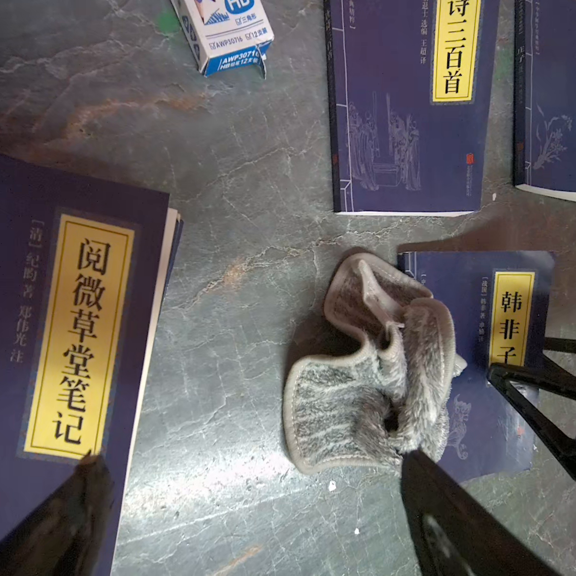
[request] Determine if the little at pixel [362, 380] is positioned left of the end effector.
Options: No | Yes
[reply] No
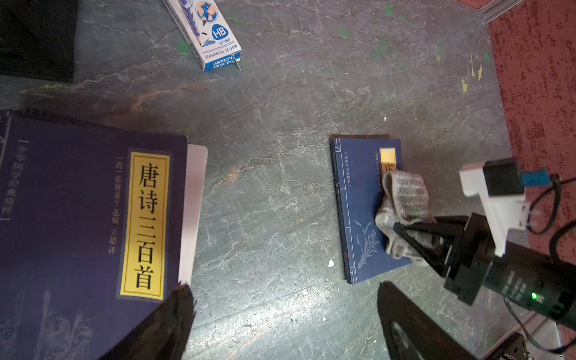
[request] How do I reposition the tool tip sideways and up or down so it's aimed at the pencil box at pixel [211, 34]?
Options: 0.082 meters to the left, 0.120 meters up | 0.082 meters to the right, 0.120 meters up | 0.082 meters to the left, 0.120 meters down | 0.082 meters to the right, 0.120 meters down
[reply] 0.082 meters to the left, 0.120 meters up
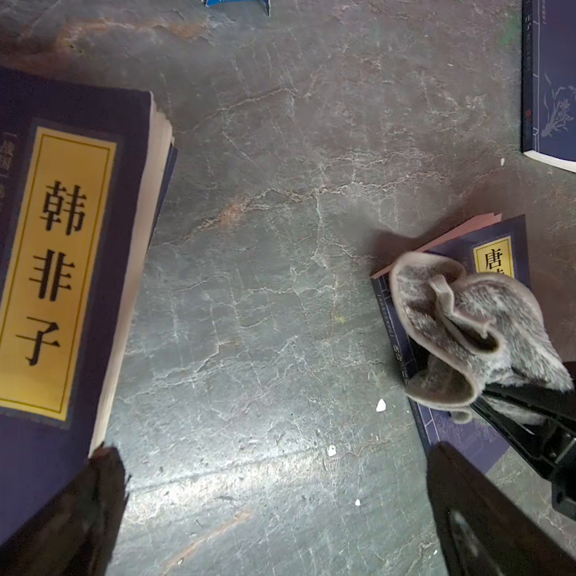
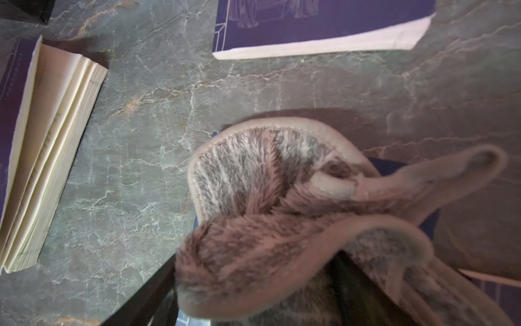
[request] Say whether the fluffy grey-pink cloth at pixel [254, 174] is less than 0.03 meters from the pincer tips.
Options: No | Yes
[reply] No
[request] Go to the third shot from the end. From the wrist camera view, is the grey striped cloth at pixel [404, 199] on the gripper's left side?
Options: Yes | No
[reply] No
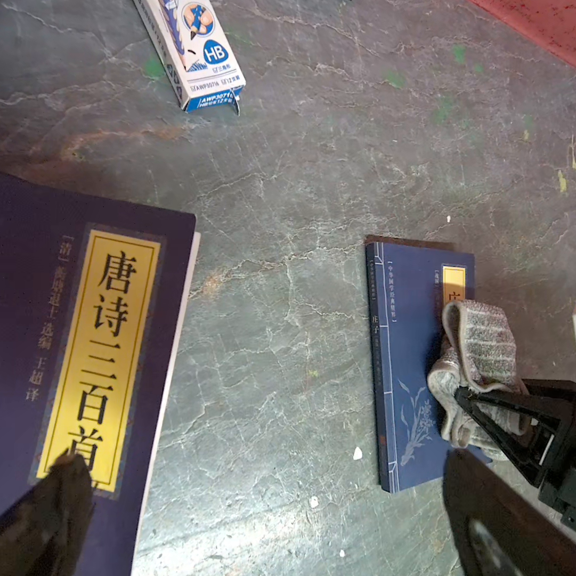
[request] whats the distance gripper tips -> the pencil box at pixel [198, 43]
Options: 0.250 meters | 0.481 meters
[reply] 0.250 meters
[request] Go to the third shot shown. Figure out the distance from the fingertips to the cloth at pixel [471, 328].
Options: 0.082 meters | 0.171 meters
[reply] 0.171 meters
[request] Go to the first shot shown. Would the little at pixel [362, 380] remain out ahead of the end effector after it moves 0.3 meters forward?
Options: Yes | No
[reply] No
